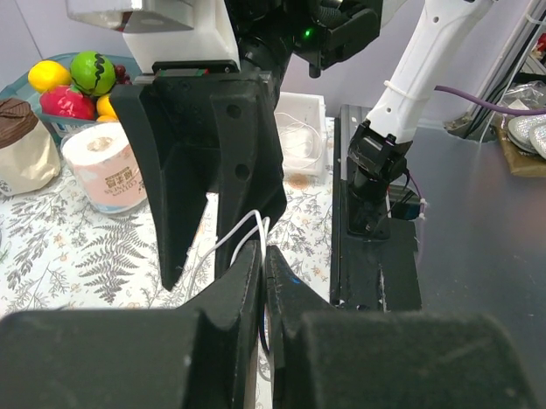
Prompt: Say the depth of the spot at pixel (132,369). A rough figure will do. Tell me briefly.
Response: I'd say 3 centimeters.

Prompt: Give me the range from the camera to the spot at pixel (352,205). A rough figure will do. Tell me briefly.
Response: I'd say 60 centimeters.

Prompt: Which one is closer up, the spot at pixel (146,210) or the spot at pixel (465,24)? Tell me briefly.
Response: The spot at pixel (465,24) is nearer.

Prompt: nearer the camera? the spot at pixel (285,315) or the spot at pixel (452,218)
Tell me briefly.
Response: The spot at pixel (285,315) is nearer.

